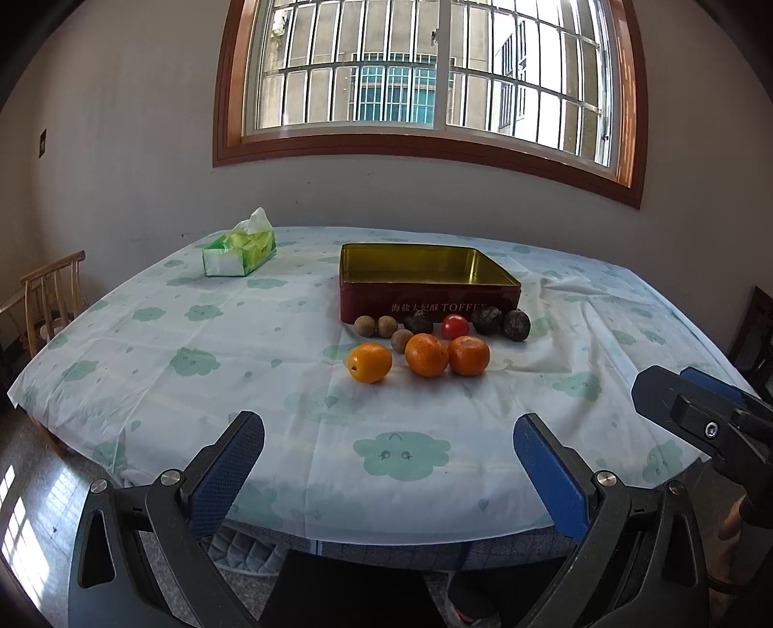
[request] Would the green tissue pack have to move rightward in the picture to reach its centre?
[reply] yes
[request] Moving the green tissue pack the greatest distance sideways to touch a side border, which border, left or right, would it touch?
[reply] right
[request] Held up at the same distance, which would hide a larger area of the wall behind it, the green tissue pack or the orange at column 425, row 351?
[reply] the green tissue pack
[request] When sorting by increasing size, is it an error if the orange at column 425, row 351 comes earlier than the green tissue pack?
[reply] no
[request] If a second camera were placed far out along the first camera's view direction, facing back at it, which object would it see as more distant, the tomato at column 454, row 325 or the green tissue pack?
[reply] the tomato
